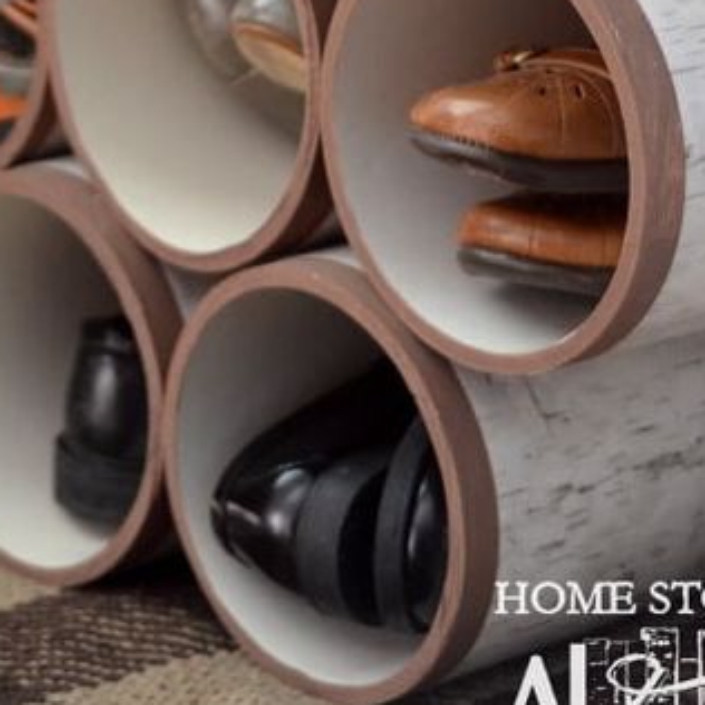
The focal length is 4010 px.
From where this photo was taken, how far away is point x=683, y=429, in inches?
About 69.6 in.
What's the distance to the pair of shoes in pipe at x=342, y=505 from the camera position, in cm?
It's 176.6 cm away.
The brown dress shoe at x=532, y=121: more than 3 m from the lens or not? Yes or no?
No.
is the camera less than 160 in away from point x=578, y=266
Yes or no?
Yes.
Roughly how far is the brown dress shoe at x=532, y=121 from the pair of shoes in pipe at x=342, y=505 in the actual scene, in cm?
I'd say 21.4 cm.
